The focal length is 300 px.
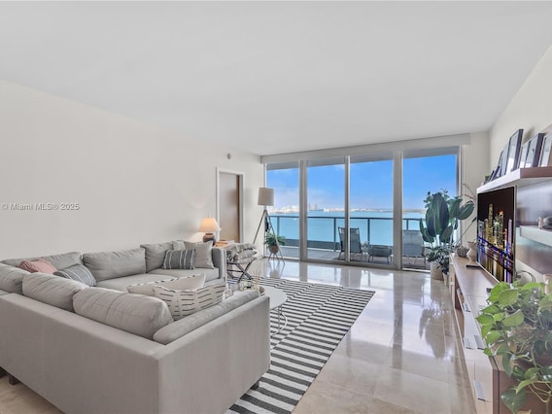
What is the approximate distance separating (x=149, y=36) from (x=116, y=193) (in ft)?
7.85

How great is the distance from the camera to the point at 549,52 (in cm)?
239

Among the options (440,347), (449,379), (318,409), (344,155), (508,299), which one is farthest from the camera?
(344,155)

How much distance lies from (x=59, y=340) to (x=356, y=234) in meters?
5.54

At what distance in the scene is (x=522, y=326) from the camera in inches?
44.2

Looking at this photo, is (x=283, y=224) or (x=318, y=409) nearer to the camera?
(x=318, y=409)

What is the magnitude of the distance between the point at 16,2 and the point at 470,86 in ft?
12.8

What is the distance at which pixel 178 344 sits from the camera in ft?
4.45

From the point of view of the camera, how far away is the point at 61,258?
9.99ft

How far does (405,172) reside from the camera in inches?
230

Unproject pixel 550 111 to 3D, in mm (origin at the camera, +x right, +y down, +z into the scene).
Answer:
(2034, -710, 2284)

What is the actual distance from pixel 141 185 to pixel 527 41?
4.40 meters

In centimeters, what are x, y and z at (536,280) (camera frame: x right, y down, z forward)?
(185, 52, 219)

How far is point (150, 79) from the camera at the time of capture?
2882 millimetres

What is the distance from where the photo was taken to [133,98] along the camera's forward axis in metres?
3.39

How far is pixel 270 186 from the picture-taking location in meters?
7.32

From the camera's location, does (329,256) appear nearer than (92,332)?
No

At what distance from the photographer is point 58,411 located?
1.76 metres

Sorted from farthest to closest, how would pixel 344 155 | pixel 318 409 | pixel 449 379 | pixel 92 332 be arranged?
pixel 344 155 > pixel 449 379 > pixel 318 409 > pixel 92 332

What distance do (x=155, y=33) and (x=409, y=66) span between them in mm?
2134

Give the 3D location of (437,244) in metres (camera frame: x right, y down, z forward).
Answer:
(2.84, 0.66, 5.35)

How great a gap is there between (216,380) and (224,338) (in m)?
0.21

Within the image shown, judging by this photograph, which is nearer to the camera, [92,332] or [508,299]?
[508,299]
